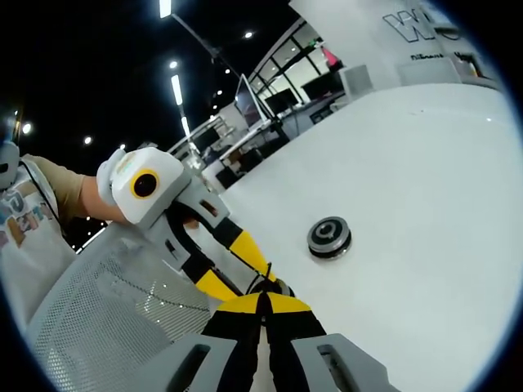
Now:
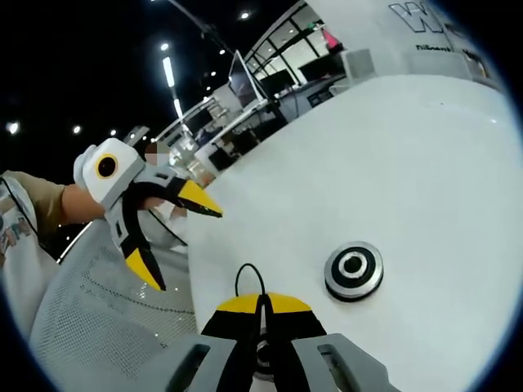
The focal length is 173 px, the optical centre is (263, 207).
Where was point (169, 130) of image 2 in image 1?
[176, 148]
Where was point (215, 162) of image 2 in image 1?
[222, 180]
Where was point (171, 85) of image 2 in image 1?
[179, 103]
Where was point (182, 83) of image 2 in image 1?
[190, 101]
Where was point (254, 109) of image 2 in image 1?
[259, 129]
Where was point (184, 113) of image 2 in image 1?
[191, 132]
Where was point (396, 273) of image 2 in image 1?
[363, 239]
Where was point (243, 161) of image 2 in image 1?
[248, 176]
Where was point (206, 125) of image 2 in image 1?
[213, 143]
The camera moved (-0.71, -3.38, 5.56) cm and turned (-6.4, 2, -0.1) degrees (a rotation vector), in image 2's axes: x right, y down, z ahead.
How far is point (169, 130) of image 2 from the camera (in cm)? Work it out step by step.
Match in image 1: (176, 148)
Lens distortion: too large to triangulate
Depth by eye ~ 366.8 cm
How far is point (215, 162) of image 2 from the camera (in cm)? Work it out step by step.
Match in image 1: (222, 180)
Lens distortion: small
With the camera's turn undone = (222, 180) rotated by (6.4, -2, 0.1) degrees = (215, 159)
Parallax in y = 159 - 162 = -3 px, too small to triangulate
Depth by eye ~ 319.7 cm
